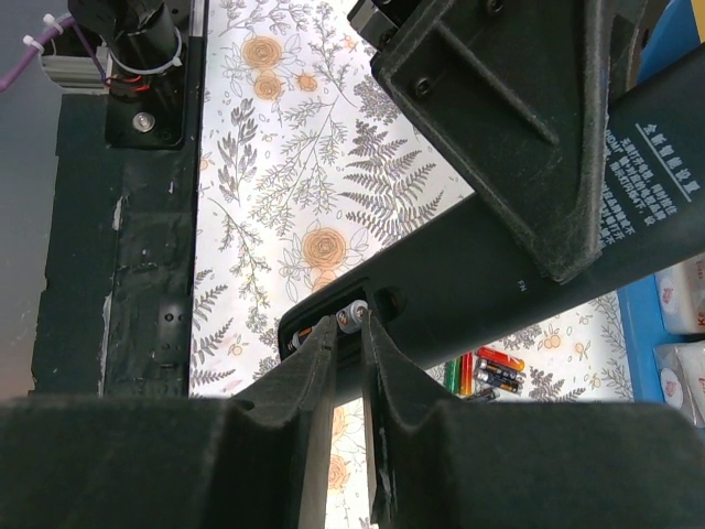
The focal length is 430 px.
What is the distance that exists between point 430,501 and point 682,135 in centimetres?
10.7

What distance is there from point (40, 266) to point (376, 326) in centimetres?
35.8

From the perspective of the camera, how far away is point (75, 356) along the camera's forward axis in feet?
1.143

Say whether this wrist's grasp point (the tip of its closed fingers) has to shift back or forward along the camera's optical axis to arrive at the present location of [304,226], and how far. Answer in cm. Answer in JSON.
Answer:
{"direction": "forward", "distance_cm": 24.7}

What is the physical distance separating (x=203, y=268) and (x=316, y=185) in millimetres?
127

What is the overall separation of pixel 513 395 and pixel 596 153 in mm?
314

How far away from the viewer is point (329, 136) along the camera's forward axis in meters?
0.421

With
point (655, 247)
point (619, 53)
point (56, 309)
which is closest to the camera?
point (655, 247)

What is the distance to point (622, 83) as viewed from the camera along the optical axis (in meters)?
0.126

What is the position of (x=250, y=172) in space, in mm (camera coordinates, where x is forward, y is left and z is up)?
(403, 95, 90)

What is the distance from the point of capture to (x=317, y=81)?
0.434 m

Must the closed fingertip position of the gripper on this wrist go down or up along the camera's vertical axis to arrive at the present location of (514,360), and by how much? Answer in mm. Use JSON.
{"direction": "down", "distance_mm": 61}

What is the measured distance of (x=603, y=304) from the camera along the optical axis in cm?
41.0

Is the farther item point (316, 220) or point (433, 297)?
point (316, 220)

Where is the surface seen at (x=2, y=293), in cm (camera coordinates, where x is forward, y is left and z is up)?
(35.5, 29.0, -2.0)

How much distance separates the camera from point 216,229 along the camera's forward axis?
38.6 cm

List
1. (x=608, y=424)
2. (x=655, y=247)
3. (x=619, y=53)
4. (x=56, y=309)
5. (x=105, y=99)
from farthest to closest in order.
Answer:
(x=105, y=99), (x=56, y=309), (x=619, y=53), (x=655, y=247), (x=608, y=424)

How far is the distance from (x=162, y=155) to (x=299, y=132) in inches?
5.08

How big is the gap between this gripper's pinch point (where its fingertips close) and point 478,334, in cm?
4.3

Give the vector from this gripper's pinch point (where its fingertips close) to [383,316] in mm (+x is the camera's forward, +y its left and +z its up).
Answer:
(1, -12, 3)

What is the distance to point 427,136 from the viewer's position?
132mm

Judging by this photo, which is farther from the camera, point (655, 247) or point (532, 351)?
point (532, 351)

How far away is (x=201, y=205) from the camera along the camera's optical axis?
15.32 inches

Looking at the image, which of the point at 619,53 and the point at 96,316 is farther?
the point at 96,316

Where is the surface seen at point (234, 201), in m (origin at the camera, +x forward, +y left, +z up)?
(0.394, 0.108, 0.062)

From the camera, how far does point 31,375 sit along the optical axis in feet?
1.121

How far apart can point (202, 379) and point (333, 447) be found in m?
0.121
